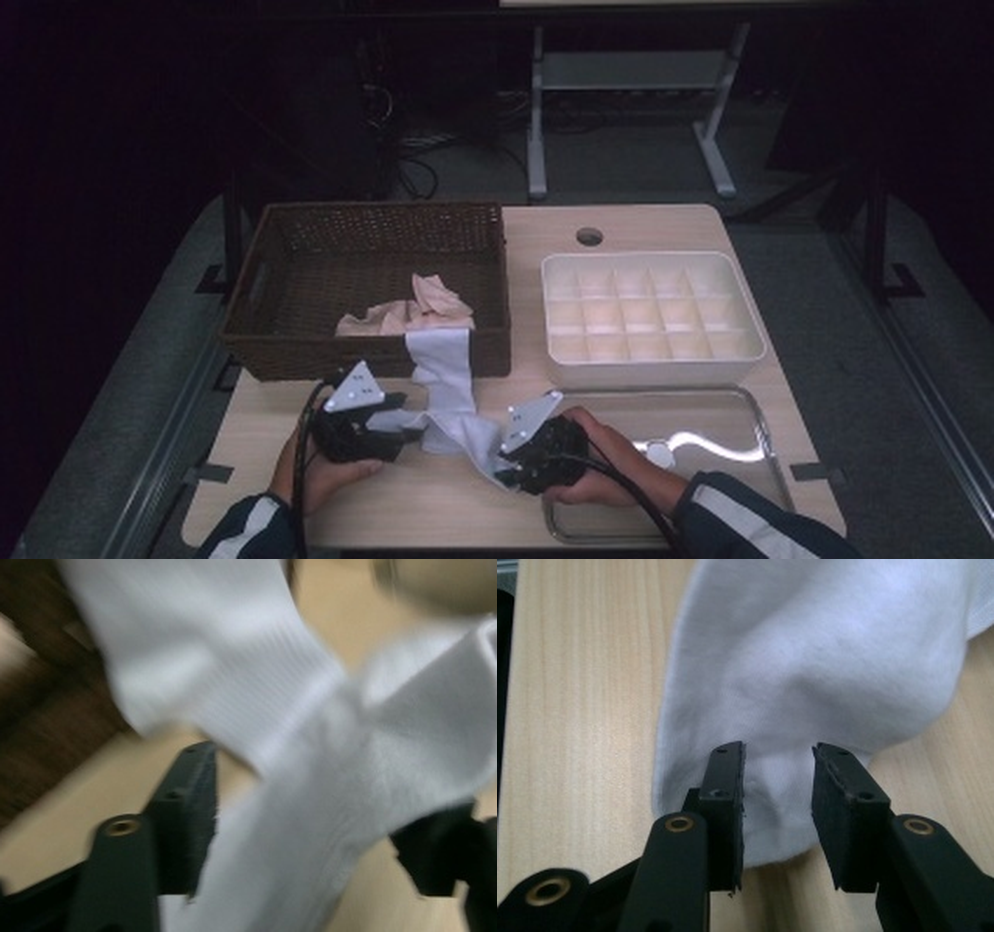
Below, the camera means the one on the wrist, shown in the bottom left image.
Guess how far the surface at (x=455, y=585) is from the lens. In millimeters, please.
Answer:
around 225 millimeters
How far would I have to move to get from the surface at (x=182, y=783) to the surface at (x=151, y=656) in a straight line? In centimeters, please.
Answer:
around 9.0 centimeters
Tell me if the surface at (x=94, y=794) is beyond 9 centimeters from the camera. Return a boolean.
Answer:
true
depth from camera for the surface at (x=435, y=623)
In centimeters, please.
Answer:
around 20.5 centimeters
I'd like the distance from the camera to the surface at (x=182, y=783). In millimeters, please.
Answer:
around 80 millimeters
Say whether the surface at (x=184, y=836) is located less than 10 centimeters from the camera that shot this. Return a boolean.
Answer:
true
